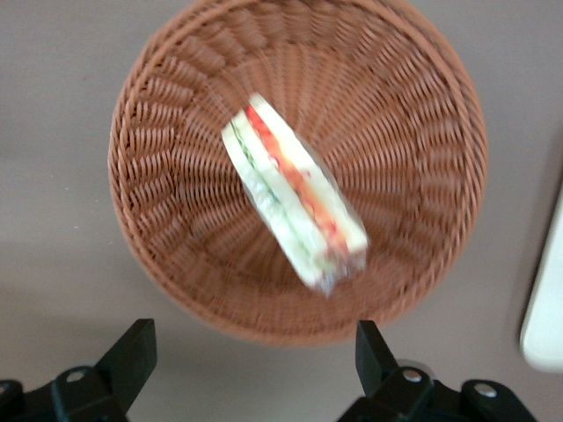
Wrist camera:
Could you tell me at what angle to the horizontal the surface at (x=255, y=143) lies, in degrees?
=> 44
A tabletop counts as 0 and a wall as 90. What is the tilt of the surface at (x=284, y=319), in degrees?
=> 56
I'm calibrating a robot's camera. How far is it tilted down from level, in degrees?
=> 74
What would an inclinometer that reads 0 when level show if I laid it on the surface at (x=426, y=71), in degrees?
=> 64
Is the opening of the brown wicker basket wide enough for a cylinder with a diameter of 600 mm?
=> Nope.
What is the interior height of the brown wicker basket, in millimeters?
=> 43
